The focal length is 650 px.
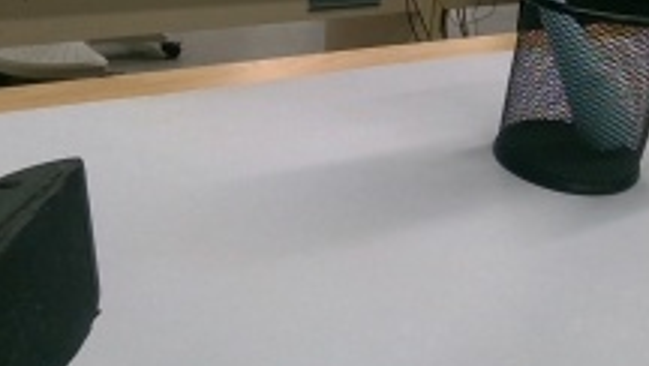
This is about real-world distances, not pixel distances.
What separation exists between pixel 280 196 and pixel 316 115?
103 millimetres

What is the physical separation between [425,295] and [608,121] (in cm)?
14.2

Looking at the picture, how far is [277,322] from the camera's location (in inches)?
9.80

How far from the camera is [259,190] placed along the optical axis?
1.087 ft

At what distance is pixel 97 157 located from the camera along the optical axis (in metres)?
0.350

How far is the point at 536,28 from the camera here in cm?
32.6

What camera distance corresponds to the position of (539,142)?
34.5 centimetres

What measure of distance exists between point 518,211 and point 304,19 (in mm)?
1378

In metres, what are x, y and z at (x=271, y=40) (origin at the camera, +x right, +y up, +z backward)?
(-0.166, 0.454, -2.049)

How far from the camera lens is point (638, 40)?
11.93 inches

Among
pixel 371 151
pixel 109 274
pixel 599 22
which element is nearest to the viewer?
pixel 109 274

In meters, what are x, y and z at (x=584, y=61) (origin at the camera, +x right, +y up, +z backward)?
(0.127, 0.060, -0.313)

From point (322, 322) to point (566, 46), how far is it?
0.594 feet

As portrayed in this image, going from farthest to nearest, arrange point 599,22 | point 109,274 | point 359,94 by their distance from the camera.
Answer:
point 359,94 → point 599,22 → point 109,274

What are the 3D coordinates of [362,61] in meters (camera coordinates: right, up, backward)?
(0.033, 0.107, -0.564)

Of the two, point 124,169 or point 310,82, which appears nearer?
point 124,169

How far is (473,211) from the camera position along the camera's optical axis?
326mm

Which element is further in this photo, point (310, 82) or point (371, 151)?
point (310, 82)

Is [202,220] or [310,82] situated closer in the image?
[202,220]

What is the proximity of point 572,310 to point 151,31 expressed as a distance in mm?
1367

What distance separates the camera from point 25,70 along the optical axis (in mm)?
1835

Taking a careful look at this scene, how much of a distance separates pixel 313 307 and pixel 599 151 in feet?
0.588

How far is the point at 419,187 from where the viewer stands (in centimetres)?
34.2
